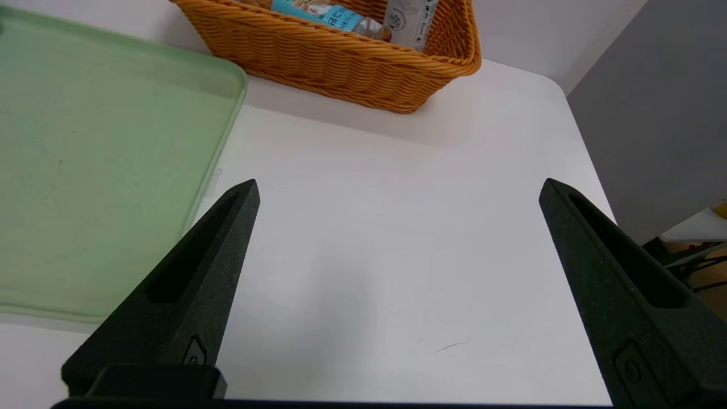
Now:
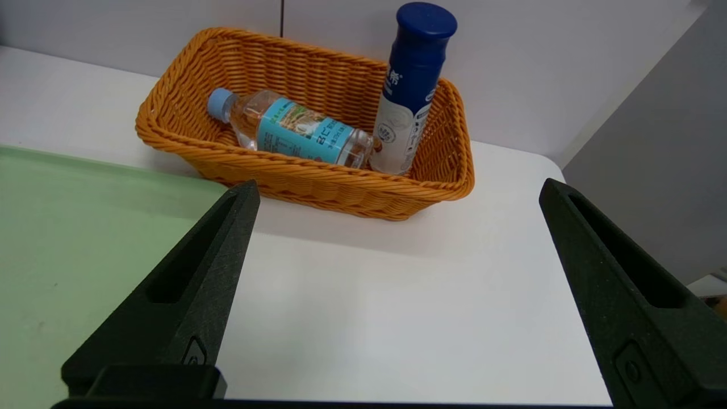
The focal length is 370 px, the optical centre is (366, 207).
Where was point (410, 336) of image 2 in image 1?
[413, 206]
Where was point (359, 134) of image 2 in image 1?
[369, 23]
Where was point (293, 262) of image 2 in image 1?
[302, 137]
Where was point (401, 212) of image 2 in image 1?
[408, 101]
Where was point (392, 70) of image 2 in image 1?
out of view
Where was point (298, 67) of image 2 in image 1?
out of view
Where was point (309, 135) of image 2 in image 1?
[321, 15]
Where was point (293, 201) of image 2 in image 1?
[302, 88]
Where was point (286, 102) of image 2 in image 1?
out of view
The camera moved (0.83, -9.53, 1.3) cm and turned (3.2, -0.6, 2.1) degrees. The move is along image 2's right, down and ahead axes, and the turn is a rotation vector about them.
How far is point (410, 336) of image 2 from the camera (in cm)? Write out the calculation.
Same point in image 1: (413, 206)
Lens distortion: small
With the camera's turn undone = (413, 206) rotated by (-3.2, 0.6, -2.1) degrees = (417, 225)
Parallax in y = 225 - 336 = -111 px
Pixels from centre = 225 - 207 = 18 px
Depth = (focal length · move down - pixels from centre · move ahead) / parallax = (370 · (-9.53) - 18 · 1.3) / (-111) = (-3526.1 - 23.4) / (-111) = -3549.5 / (-111) = 32.0 cm
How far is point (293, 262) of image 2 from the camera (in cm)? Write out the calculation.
Same point in image 1: (302, 137)
Lens distortion: small
With the camera's turn undone = (302, 137) rotated by (-3.2, 0.6, -2.1) degrees = (304, 161)
Parallax in y = 161 - 262 = -101 px
Pixels from centre = 161 - 207 = -46 px
Depth = (focal length · move down - pixels from centre · move ahead) / parallax = (370 · (-9.53) - (-46) · 1.3) / (-101) = (-3526.1 - (-59.8)) / (-101) = -3466.3 / (-101) = 34.3 cm
